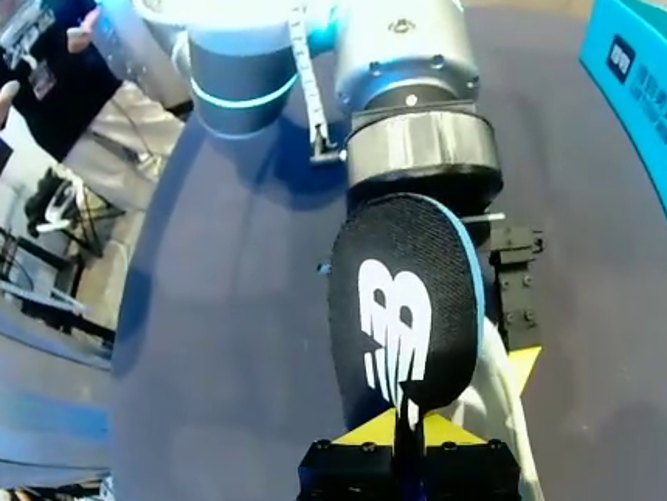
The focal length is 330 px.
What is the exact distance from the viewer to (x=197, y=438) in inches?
9.84

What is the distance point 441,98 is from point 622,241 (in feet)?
0.702

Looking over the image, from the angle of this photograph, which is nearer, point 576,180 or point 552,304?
point 552,304

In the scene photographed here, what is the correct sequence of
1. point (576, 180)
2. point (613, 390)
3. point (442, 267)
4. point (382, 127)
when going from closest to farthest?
1. point (442, 267)
2. point (382, 127)
3. point (613, 390)
4. point (576, 180)

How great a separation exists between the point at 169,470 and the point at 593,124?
1.961ft

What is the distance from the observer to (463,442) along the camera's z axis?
0.076 metres

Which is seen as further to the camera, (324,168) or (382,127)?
(324,168)

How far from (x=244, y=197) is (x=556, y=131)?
0.355 m

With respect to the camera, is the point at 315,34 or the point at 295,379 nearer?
the point at 315,34

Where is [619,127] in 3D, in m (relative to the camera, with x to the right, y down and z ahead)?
(0.328, -0.168, 0.262)

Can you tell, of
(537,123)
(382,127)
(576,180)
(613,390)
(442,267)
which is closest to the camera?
(442,267)

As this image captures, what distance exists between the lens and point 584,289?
0.204 m

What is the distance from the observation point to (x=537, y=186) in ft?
0.849

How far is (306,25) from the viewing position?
0.626ft

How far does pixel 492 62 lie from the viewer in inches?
14.39

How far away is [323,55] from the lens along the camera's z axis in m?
0.481

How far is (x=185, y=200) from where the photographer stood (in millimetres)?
398

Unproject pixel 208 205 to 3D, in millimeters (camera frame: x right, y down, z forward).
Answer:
(-153, -56, 375)

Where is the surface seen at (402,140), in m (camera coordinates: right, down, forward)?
(0.024, -0.042, 0.117)

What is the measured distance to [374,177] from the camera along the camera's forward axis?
0.123 meters

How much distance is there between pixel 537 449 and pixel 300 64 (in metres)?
0.311

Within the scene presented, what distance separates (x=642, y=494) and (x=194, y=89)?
49.8cm

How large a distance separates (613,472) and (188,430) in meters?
0.369
